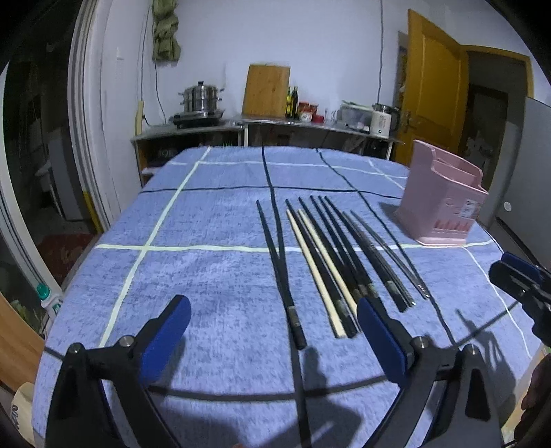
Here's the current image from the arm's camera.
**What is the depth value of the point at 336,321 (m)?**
Approximately 0.164 m.

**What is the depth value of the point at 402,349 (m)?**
Approximately 0.060 m.

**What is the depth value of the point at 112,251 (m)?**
Approximately 0.206 m.

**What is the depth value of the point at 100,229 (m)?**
Approximately 1.051 m.

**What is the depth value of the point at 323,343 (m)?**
Approximately 0.149 m.

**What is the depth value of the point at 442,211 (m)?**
Approximately 0.231 m.

